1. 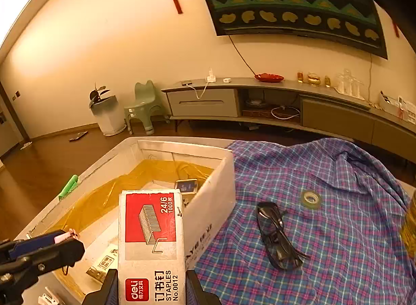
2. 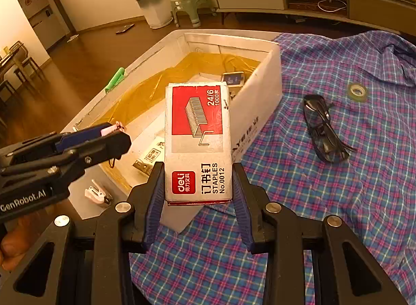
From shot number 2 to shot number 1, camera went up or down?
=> up
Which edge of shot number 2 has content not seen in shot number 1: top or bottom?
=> bottom
